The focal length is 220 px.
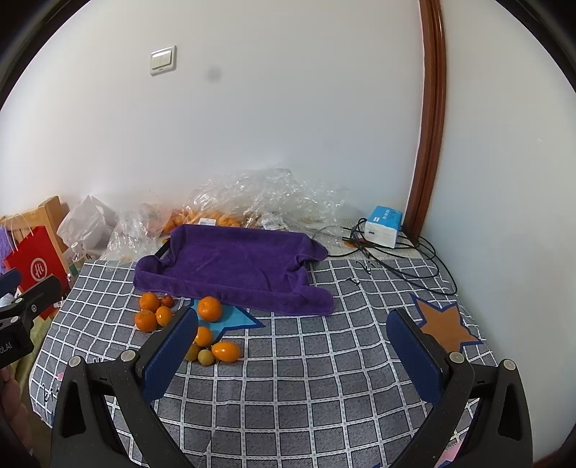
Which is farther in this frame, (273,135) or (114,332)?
(273,135)

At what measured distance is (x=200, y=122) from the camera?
0.520 meters

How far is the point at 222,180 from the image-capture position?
0.560 meters

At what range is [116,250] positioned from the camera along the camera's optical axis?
17.38 inches

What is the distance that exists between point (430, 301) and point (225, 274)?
42.7 cm

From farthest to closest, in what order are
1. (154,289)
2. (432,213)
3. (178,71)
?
(432,213)
(178,71)
(154,289)

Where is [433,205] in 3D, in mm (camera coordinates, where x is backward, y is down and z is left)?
(-589, -127, -443)

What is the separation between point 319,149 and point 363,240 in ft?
0.924

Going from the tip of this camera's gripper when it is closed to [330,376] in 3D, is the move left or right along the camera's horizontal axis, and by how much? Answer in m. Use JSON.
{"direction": "right", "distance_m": 0.052}

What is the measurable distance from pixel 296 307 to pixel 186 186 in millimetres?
512

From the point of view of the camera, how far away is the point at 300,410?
0.736 feet

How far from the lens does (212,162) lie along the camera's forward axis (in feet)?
1.928

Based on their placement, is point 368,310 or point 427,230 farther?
point 427,230

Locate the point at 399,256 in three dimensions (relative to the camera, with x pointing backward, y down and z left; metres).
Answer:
(-0.519, 0.028, -0.274)

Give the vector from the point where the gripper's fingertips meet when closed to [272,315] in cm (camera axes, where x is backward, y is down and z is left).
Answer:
(-23.3, 8.2, 3.4)

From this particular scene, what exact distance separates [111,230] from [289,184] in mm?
646

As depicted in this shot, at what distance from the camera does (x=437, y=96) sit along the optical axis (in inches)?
17.20

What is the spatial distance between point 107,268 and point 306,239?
1.645 feet

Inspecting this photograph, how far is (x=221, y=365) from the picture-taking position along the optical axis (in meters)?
0.275

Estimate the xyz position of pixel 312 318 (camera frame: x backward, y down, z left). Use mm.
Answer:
(-360, 123, -34)

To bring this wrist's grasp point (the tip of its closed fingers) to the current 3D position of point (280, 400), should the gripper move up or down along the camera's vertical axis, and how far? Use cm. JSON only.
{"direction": "down", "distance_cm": 16.3}

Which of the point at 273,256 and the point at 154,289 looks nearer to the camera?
the point at 154,289

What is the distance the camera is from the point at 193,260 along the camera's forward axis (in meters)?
0.466

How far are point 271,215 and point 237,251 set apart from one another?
0.431 feet

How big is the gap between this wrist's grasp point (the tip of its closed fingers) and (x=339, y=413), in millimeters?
208

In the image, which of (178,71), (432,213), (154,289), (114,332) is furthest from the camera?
(432,213)

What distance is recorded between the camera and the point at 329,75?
1.534ft
